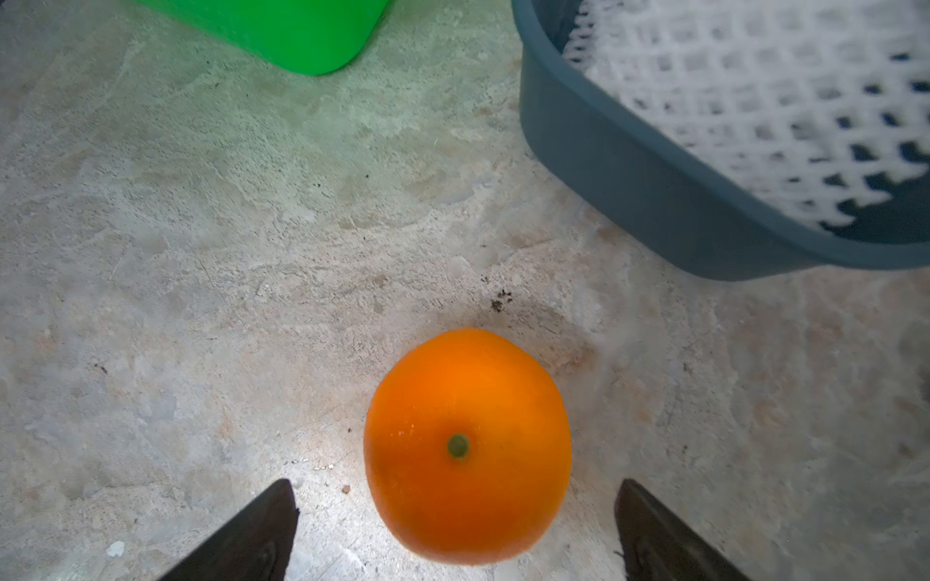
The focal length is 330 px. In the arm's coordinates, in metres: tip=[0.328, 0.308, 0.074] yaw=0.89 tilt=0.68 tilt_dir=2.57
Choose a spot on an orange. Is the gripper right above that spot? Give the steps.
Orange: at (466, 424)
Where the gripper would land: (453, 491)
Offset right in the picture: about 0.004 m
Offset up in the picture: about 0.019 m
Picture right, in the arm's axes = (cos(yaw), sin(yaw)) = (cos(0.89), sin(0.89)) = (0.629, 0.777)
Picture up, in the arm's axes = (-sin(yaw), cos(yaw)) = (-0.777, 0.629)
Move = offset right * picture right + offset up * picture up = 0.004 * (0.629, 0.777) + 0.019 * (-0.777, 0.629) = (-0.012, 0.015) m
New position = tip + move = (0.328, 0.308) + (-0.012, 0.015) = (0.316, 0.323) m
Length of the move = sqrt((-0.012)^2 + 0.015^2) = 0.019 m
Lined up (within 0.02 m)? 0.019 < 0.02, so yes
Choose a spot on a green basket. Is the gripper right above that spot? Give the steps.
Green basket: at (305, 35)
Where the gripper would land: (453, 491)
Offset right in the picture: about -0.078 m
Offset up in the picture: about 0.187 m
Picture right, in the arm's axes = (cos(yaw), sin(yaw)) = (cos(0.89), sin(0.89)) = (0.629, 0.777)
Picture up, in the arm's axes = (-sin(yaw), cos(yaw)) = (-0.777, 0.629)
Move = offset right * picture right + offset up * picture up = -0.078 * (0.629, 0.777) + 0.187 * (-0.777, 0.629) = (-0.194, 0.057) m
New position = tip + move = (0.328, 0.308) + (-0.194, 0.057) = (0.134, 0.365) m
Length of the move = sqrt((-0.194)^2 + 0.057^2) = 0.202 m
Lined up (within 0.02 m)? 0.202 >= 0.02, so no
